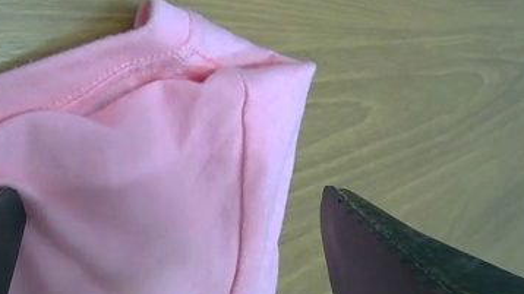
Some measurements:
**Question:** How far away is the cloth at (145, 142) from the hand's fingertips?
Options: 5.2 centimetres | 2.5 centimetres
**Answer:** 2.5 centimetres

